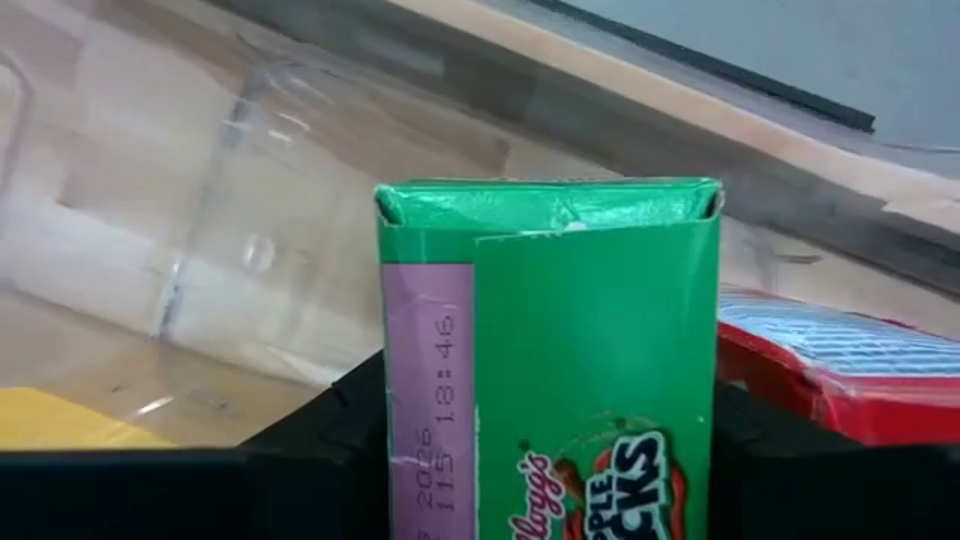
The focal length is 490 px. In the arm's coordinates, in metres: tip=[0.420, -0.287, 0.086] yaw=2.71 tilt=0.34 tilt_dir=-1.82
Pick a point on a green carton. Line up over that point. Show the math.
Green carton: at (548, 360)
Going straight down, the gripper lands at: (523, 353)
Gap right in the picture ~ 0.001 m
Gap up in the picture ~ 0.009 m
Picture right, in the arm's axes = (cos(yaw), sin(yaw)) = (cos(2.71), sin(2.71)) = (-0.908, 0.418)
Picture up, in the arm's axes = (-sin(yaw), cos(yaw)) = (-0.418, -0.908)
Move = gap right * picture right + gap up * picture up = 0.001 * (-0.908, 0.418) + 0.009 * (-0.418, -0.908) = (-0.005, -0.008) m
New position = tip + move = (0.420, -0.287) + (-0.005, -0.008) = (0.415, -0.295) m
Length of the move = sqrt((-0.005)**2 + (-0.008)**2) = 0.009 m
Lined up before the move (within 0.02 m)? 0.009 < 0.02, so yes
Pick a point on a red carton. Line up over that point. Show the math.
Red carton: at (840, 368)
Going straight down, the gripper lands at: (523, 353)
Gap right in the picture ~ 0.051 m
Gap up in the picture ~ 0.004 m
Picture right, in the arm's axes = (cos(yaw), sin(yaw)) = (cos(2.71), sin(2.71)) = (-0.908, 0.418)
Picture up, in the arm's axes = (-sin(yaw), cos(yaw)) = (-0.418, -0.908)
Move = gap right * picture right + gap up * picture up = 0.051 * (-0.908, 0.418) + 0.004 * (-0.418, -0.908) = (-0.048, 0.018) m
New position = tip + move = (0.420, -0.287) + (-0.048, 0.018) = (0.372, -0.269) m
Length of the move = sqrt((-0.048)**2 + 0.018**2) = 0.051 m
Lined up before the move (within 0.02 m)? 0.051 >= 0.02, so no
